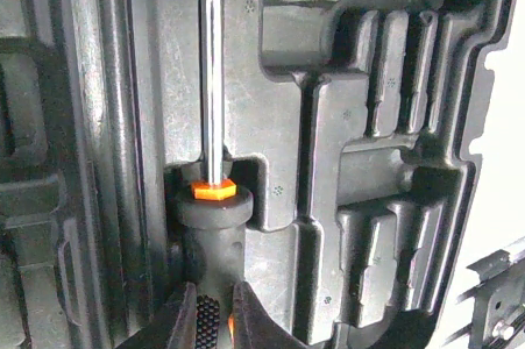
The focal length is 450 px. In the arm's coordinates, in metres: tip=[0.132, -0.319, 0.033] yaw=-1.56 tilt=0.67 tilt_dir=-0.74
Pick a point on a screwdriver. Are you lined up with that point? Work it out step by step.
Screwdriver: at (213, 208)
Going straight down, the gripper lands at: (211, 291)
Offset right in the picture ≈ -0.004 m
Offset up in the picture ≈ 0.032 m
Picture right, in the arm's axes = (cos(yaw), sin(yaw)) = (cos(-1.56), sin(-1.56)) = (0.011, -1.000)
Picture up, in the arm's axes = (-sin(yaw), cos(yaw)) = (1.000, 0.011)
Move = offset right * picture right + offset up * picture up = -0.004 * (0.011, -1.000) + 0.032 * (1.000, 0.011) = (0.032, 0.004) m
New position = tip + move = (0.132, -0.319) + (0.032, 0.004) = (0.164, -0.315) m
Length of the move = sqrt(0.032^2 + 0.004^2) = 0.032 m
Lined up (within 0.02 m)? 0.032 >= 0.02, so no
